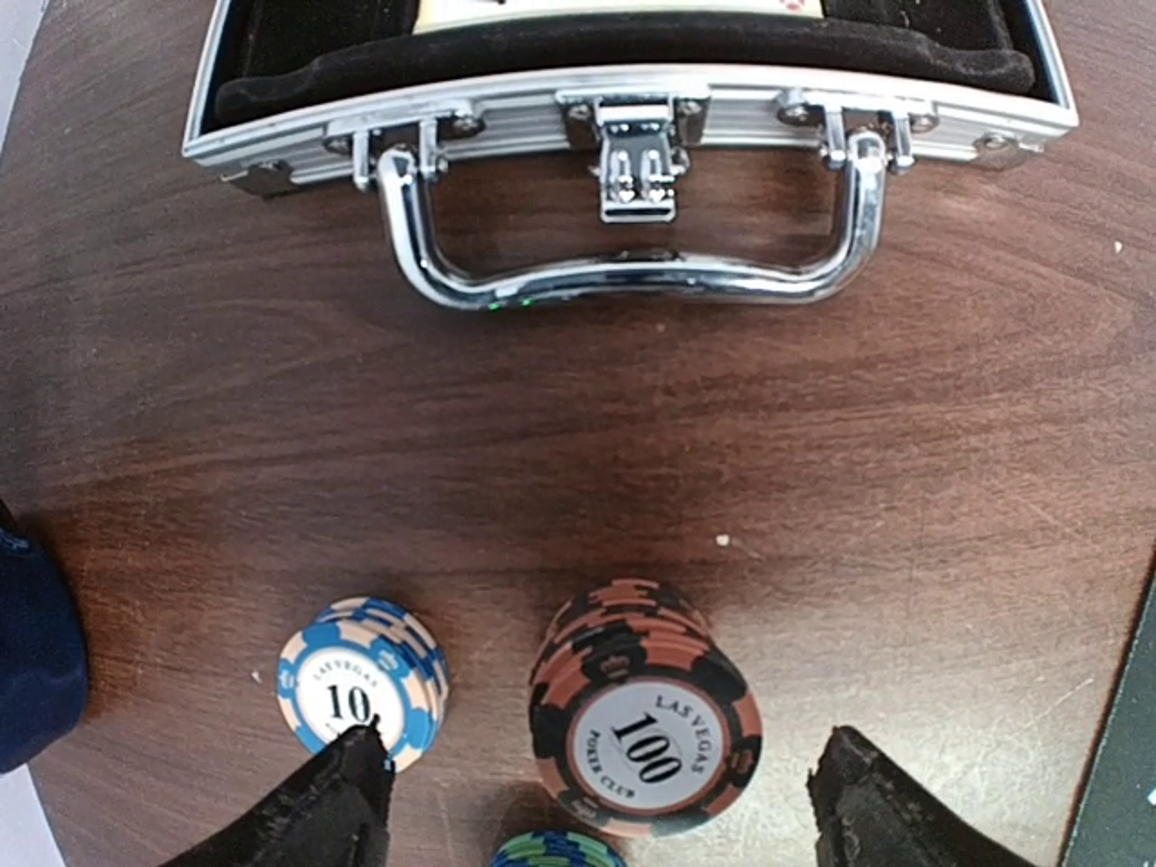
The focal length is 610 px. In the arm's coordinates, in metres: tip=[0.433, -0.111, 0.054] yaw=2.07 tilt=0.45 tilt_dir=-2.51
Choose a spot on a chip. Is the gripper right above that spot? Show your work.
Chip: at (643, 714)
Going straight down, the gripper lands at: (601, 759)
Error right in the image ~ 0.007 m
Error up in the image ~ 0.009 m
Image right, in the arm's axes = (cos(yaw), sin(yaw)) = (cos(2.07), sin(2.07)) = (-0.479, 0.878)
Image up, in the arm's axes = (-sin(yaw), cos(yaw)) = (-0.878, -0.479)
Move = error right * image right + error up * image up = 0.007 * (-0.479, 0.878) + 0.009 * (-0.878, -0.479) = (-0.011, 0.002) m
New position = tip + move = (0.433, -0.111) + (-0.011, 0.002) = (0.422, -0.109) m
Distance to move = sqrt((-0.011)**2 + 0.002**2) = 0.011 m
Lined up (within 0.02 m)? 0.011 < 0.02, so yes
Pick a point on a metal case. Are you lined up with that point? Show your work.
Metal case: at (869, 125)
Going straight down, the gripper lands at: (601, 759)
Error right in the image ~ 0.055 m
Error up in the image ~ 0.119 m
Image right, in the arm's axes = (cos(yaw), sin(yaw)) = (cos(2.07), sin(2.07)) = (-0.479, 0.878)
Image up, in the arm's axes = (-sin(yaw), cos(yaw)) = (-0.878, -0.479)
Move = error right * image right + error up * image up = 0.055 * (-0.479, 0.878) + 0.119 * (-0.878, -0.479) = (-0.131, -0.009) m
New position = tip + move = (0.433, -0.111) + (-0.131, -0.009) = (0.302, -0.120) m
Distance to move = sqrt((-0.131)**2 + (-0.009)**2) = 0.131 m
Lined up (within 0.02 m)? 0.131 >= 0.02, so no
